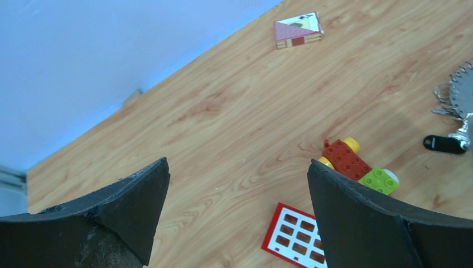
Query: In this image, is the little house block seen at column 298, row 29 less than 20 cm from the tips of the fingers? (Y/N)
Result: N.
Query: In this image, is the toy car seen at column 357, row 164 less than 12 cm from the tips of the fingers? (Y/N)
Result: N.
